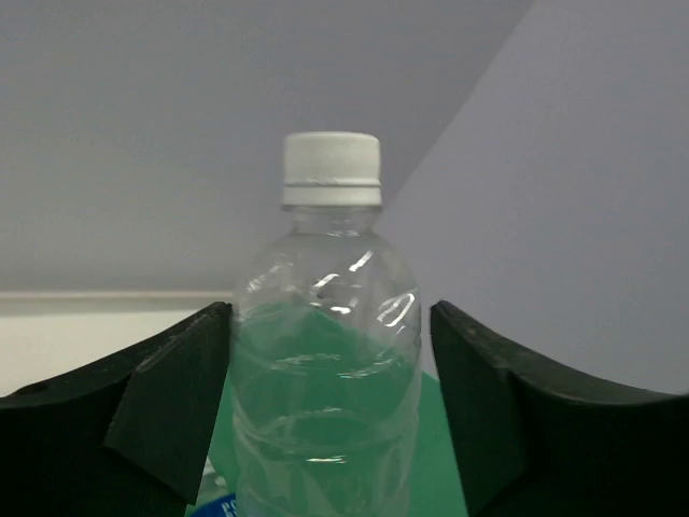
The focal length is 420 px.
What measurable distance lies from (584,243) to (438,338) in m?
0.345

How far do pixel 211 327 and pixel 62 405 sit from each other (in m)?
0.066

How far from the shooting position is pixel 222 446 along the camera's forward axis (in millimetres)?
283

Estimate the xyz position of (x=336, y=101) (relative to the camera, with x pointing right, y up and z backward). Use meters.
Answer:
(-0.012, 0.176, -0.455)

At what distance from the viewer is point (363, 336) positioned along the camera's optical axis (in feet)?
0.437

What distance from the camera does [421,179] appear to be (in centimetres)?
56.9

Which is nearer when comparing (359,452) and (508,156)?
(359,452)

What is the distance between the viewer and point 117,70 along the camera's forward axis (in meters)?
0.340

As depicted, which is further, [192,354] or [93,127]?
[93,127]

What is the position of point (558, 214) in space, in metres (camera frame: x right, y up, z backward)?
(0.218, 0.051, -0.433)

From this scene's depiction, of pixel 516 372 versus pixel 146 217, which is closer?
pixel 516 372

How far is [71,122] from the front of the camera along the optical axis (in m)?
0.353

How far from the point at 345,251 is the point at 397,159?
45.3 cm

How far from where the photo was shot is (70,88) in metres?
0.335

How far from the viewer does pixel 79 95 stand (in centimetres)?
34.1

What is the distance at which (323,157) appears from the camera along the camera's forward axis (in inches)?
4.92

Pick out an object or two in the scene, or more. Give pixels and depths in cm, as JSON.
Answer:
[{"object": "bottle", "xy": [323, 377], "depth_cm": 13.2}]

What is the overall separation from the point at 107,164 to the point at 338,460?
377mm
